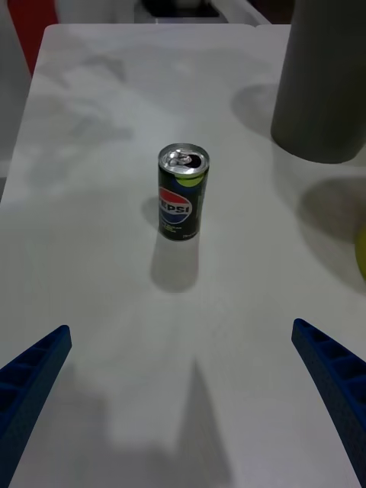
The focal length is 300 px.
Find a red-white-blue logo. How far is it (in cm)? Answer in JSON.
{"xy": [171, 207], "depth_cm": 31.8}
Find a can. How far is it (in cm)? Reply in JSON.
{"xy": [182, 175], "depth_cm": 28.4}
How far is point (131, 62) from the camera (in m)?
0.671
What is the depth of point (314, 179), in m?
0.455
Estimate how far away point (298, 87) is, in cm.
42.2
